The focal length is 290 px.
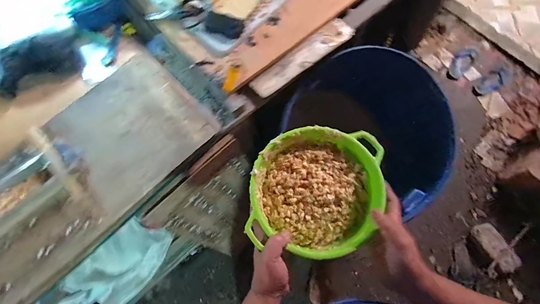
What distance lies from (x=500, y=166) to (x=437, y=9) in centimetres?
95.3

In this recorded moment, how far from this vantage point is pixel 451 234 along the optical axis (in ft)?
4.593

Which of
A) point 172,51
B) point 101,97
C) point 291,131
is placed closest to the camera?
point 291,131

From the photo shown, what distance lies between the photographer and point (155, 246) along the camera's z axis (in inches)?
47.50

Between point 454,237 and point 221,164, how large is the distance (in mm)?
1226

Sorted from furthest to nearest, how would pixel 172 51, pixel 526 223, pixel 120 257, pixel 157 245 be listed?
pixel 526 223
pixel 157 245
pixel 120 257
pixel 172 51

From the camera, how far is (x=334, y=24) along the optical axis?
2.722ft

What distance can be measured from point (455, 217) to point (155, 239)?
140.5cm

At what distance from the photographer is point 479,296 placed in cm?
39.3

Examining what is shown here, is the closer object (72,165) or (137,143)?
(72,165)

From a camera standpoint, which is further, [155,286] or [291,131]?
[155,286]

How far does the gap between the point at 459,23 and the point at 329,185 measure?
5.998 ft

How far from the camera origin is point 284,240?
41.6cm

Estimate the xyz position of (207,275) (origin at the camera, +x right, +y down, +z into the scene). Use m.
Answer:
(-0.295, 0.581, 1.353)

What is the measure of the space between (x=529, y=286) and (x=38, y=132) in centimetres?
210.2

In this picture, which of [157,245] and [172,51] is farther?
[157,245]

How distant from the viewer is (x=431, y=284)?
0.391 m

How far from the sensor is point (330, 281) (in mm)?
1267

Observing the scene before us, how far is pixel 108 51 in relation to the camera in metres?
0.805

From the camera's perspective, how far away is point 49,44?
74.6cm

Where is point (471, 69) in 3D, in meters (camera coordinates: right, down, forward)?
(1.177, -0.485, 1.711)

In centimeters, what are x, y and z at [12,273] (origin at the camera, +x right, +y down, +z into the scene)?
(-54.3, 25.6, 60.0)

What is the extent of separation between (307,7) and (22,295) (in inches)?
39.08
